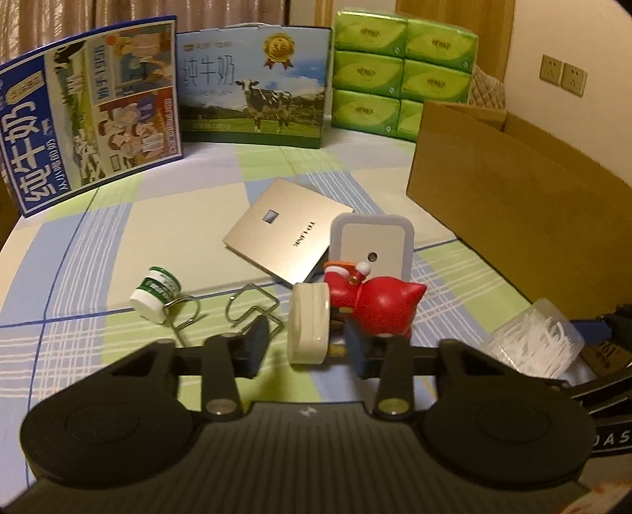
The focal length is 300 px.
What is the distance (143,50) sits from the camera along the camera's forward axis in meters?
0.27

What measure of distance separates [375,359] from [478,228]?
242 millimetres

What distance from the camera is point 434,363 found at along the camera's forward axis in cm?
8.8

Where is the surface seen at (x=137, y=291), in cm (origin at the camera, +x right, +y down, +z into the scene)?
(-12.1, 2.9, 18.4)

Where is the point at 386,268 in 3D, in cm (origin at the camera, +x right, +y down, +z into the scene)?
(5.9, 1.4, 21.6)

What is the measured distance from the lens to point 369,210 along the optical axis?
32.9 centimetres

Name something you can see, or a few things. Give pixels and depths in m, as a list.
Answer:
- small green-and-white bottle (156, 293): 0.186 m
- white night light (371, 241): 0.214 m
- checked cloth (79, 316): 0.186 m
- cream round disc (309, 322): 0.164 m
- open cardboard box (514, 190): 0.216 m
- silver TP-LINK plate (284, 233): 0.250 m

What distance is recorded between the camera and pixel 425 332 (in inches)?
8.07

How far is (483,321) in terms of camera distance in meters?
0.21

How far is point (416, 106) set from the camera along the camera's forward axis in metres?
0.48

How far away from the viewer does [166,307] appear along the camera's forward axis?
0.623 feet

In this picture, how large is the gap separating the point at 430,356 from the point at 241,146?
44.2cm

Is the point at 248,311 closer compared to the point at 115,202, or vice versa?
the point at 248,311

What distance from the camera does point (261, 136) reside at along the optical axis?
45.1 cm

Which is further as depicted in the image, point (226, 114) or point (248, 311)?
point (226, 114)

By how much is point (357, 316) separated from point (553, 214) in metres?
0.19

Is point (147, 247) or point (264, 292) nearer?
point (264, 292)

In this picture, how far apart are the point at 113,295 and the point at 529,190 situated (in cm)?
37.0
